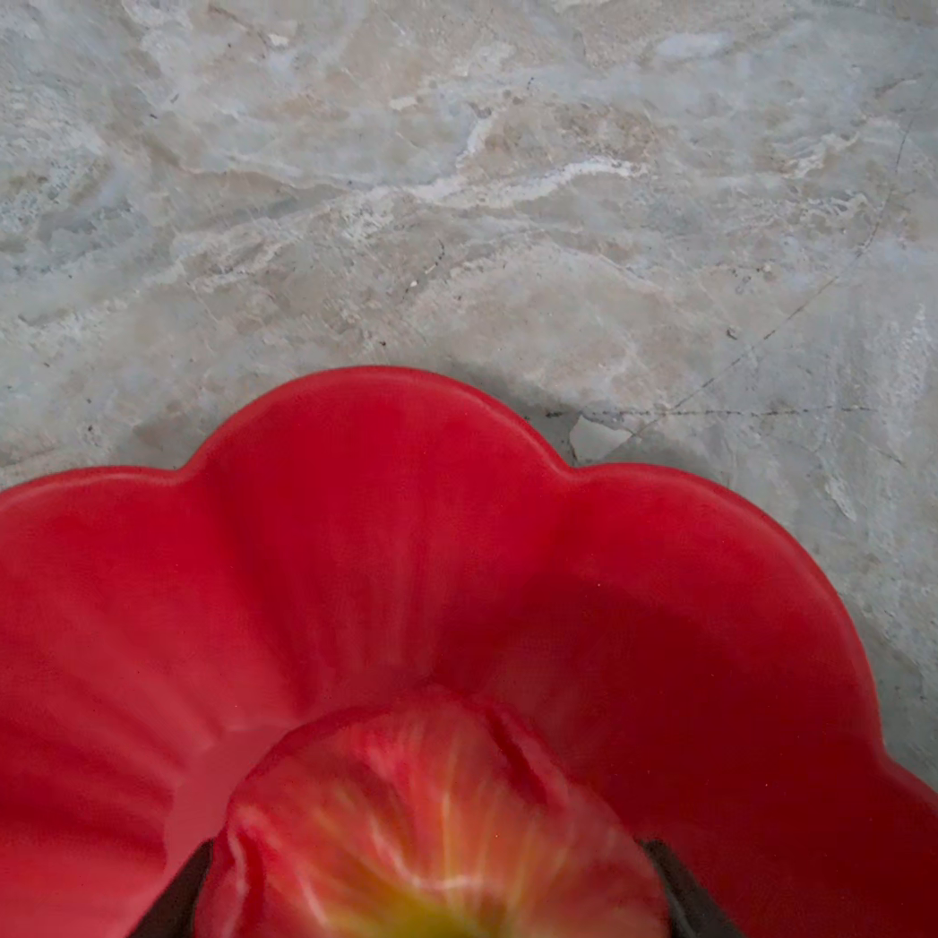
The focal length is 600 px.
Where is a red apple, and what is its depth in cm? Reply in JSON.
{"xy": [432, 932], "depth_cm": 6.7}
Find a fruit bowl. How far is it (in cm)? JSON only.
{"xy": [366, 557], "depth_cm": 15.5}
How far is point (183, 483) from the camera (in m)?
0.131
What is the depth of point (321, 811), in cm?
7.1
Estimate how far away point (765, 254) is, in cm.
22.9
